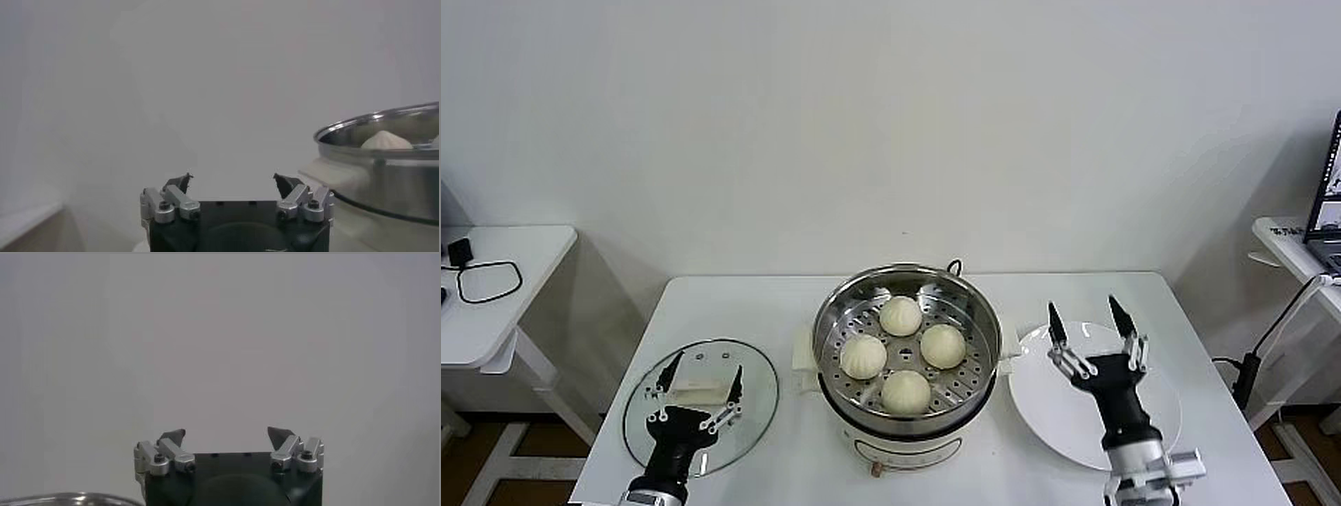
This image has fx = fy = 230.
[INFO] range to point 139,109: 60.4 centimeters
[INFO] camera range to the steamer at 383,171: 22.3 centimeters
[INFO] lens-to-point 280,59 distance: 61.8 centimeters
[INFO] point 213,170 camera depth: 63.2 centimeters
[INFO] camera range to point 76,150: 60.4 centimeters
